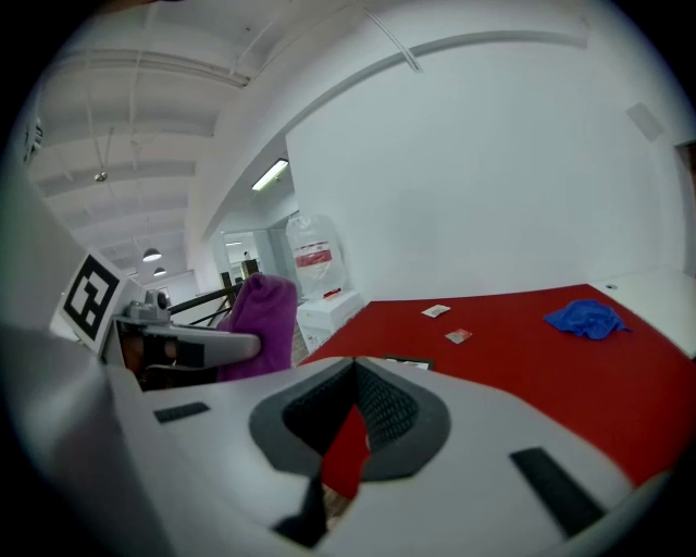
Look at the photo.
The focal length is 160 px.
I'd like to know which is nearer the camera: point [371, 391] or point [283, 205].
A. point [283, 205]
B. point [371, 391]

B

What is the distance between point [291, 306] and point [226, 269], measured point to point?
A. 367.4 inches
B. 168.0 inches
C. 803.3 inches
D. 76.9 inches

B

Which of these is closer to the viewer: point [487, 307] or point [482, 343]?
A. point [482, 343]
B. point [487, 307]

A

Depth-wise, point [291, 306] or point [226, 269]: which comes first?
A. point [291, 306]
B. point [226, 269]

A

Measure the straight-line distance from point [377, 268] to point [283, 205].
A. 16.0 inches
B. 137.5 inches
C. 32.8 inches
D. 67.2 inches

B

